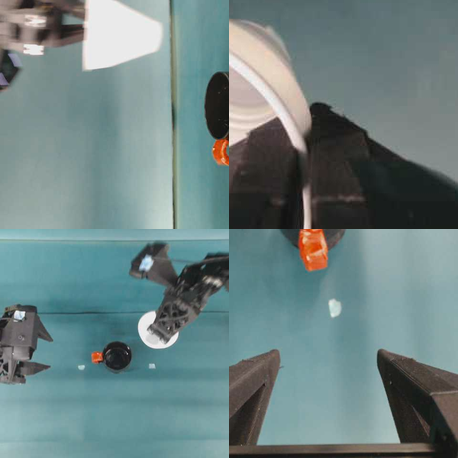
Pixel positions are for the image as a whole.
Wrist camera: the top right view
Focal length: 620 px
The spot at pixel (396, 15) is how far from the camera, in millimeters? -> around 319 mm
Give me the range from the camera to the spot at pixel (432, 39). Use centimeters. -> around 32.2 cm
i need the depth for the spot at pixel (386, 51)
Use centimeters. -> around 32.7 cm
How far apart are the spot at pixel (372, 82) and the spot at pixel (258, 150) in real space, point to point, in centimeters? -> around 24.5 cm
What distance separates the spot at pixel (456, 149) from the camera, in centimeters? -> around 34.5 cm
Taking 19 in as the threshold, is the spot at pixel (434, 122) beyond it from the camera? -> no
